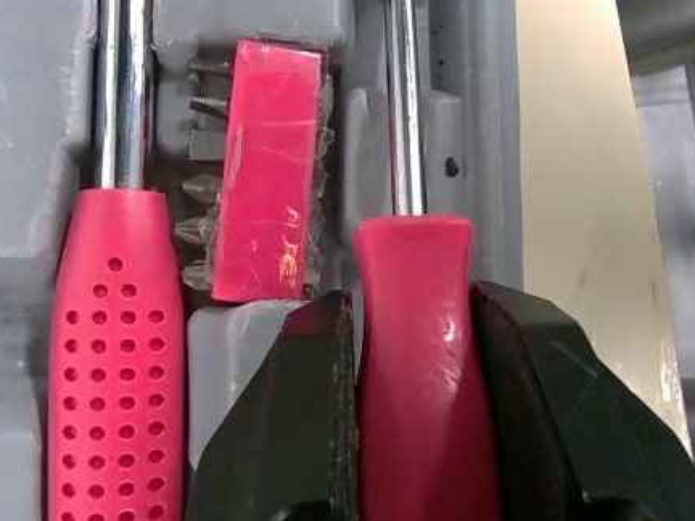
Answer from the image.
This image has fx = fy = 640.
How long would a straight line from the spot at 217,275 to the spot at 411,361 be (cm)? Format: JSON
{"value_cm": 4.1}
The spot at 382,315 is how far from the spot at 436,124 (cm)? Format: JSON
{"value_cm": 4.8}
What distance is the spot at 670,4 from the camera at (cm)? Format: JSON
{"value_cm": 24.6}
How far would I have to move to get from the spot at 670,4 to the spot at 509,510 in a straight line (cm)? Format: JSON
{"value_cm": 24.1}
